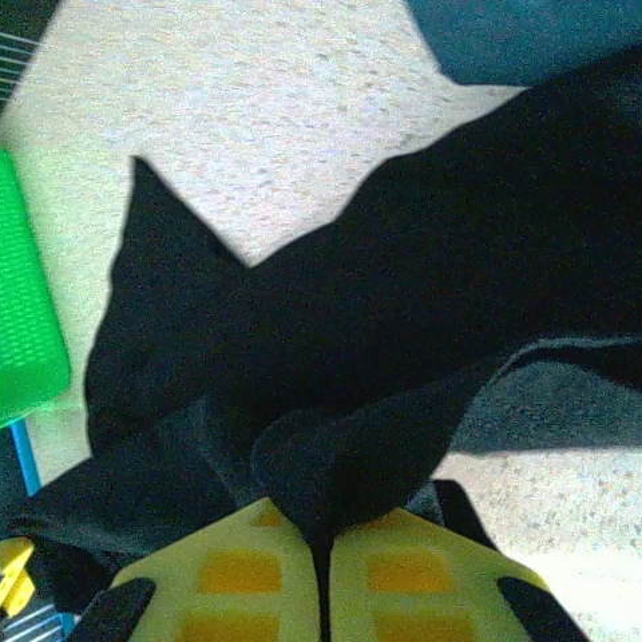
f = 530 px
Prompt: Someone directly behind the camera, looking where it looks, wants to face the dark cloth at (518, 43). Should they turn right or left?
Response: right

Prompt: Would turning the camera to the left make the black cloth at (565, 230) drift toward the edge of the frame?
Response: yes

